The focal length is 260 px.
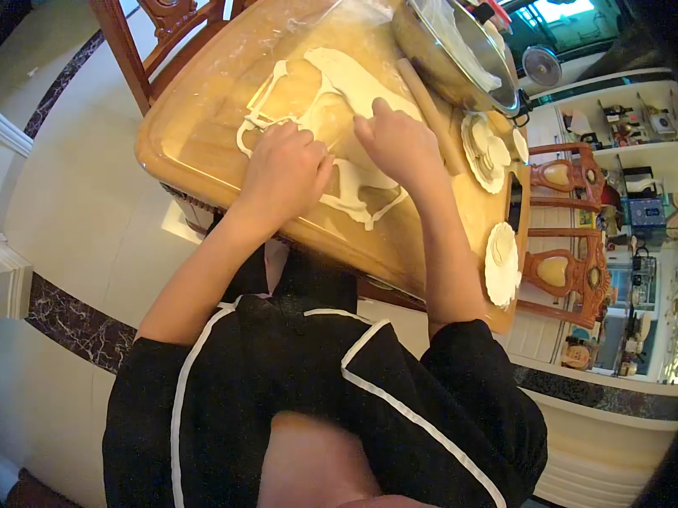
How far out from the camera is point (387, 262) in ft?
1.209

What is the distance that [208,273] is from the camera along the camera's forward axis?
0.796 feet

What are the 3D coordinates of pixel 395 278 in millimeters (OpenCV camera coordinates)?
(84, 36, 380)

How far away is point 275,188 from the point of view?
0.242 m

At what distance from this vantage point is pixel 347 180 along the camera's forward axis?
1.083ft

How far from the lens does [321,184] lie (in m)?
0.271

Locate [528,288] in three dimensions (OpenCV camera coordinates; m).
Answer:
(1.214, 0.214, 1.324)

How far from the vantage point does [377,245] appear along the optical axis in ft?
1.172

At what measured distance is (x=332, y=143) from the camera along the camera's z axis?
0.324 m

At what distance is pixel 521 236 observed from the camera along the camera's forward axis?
588 mm

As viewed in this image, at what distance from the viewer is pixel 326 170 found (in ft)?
0.908
